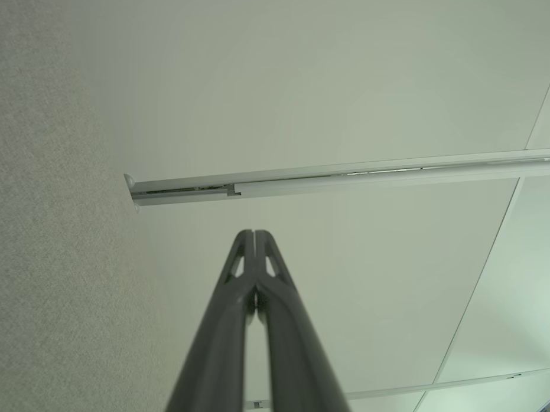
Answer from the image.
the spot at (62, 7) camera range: 27.8 centimetres
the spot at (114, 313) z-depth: 28.9 centimetres
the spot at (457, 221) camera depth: 86.8 centimetres
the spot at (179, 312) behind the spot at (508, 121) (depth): 16.2 centimetres
